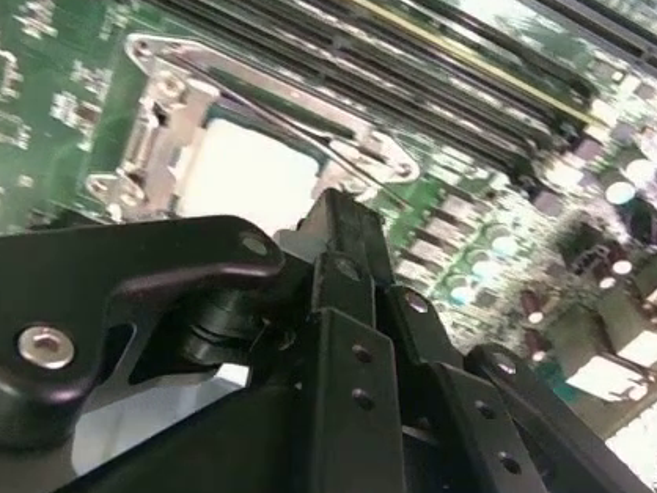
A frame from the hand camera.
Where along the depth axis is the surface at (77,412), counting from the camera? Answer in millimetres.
69 mm
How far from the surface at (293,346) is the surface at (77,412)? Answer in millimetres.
41 mm
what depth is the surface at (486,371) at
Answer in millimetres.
114 mm
